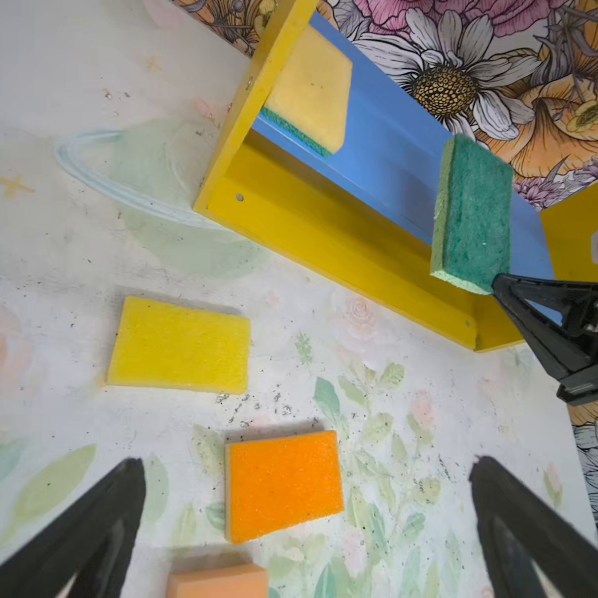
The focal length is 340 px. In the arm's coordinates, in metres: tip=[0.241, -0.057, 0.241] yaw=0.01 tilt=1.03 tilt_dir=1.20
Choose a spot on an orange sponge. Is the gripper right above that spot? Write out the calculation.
Orange sponge: pixel (283, 476)
Where the gripper would land: (152, 472)
Gap right in the picture ≈ 0.110 m
Gap up in the picture ≈ -0.005 m
Picture right, in the arm's axes = (cos(yaw), sin(yaw)) = (cos(0.01), sin(0.01)) = (1.000, 0.010)
Picture up, in the arm's axes = (-sin(yaw), cos(yaw)) = (-0.010, 1.000)
Move = gap right × picture right + gap up × picture up = 0.110 × (1.000, 0.010) + (-0.005) × (-0.010, 1.000) = (0.110, -0.004) m
Goal = tip + move = (0.241, -0.057) + (0.110, -0.004) = (0.351, -0.061) m
Length of the move = √(0.110² + (-0.004)²) = 0.110 m
Lined up (within 0.02 m)? 0.110 ≥ 0.02, so no
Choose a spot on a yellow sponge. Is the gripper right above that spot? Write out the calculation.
Yellow sponge: pixel (180, 347)
Where the gripper would land: (152, 472)
Gap right in the picture ≈ 0.003 m
Gap up in the picture ≈ 0.091 m
Picture right, in the arm's axes = (cos(yaw), sin(yaw)) = (cos(0.01), sin(0.01)) = (1.000, 0.010)
Picture up, in the arm's axes = (-sin(yaw), cos(yaw)) = (-0.010, 1.000)
Move = gap right × picture right + gap up × picture up = 0.003 × (1.000, 0.010) + 0.091 × (-0.010, 1.000) = (0.002, 0.091) m
Goal = tip + move = (0.241, -0.057) + (0.002, 0.091) = (0.243, 0.034) m
Length of the move = √(0.002² + 0.091²) = 0.091 m
Lined up (within 0.02 m)? 0.091 ≥ 0.02, so no
